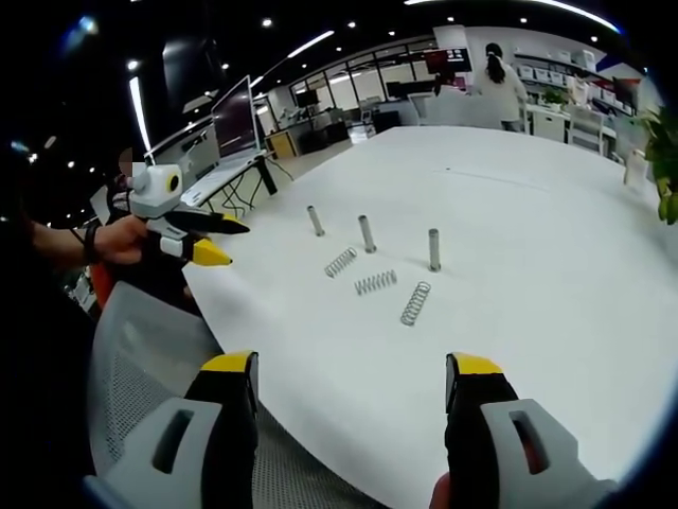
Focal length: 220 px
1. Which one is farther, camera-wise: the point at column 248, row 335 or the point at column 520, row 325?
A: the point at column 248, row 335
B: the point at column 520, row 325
A: the point at column 248, row 335
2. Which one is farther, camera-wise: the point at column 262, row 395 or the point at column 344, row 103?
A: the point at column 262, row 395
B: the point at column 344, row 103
B: the point at column 344, row 103
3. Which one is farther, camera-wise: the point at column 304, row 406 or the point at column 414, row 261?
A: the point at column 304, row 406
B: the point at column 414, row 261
B: the point at column 414, row 261
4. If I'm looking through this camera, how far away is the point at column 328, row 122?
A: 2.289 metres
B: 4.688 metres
B: 4.688 metres
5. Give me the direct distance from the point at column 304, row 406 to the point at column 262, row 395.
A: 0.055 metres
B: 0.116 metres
A: 0.055 metres
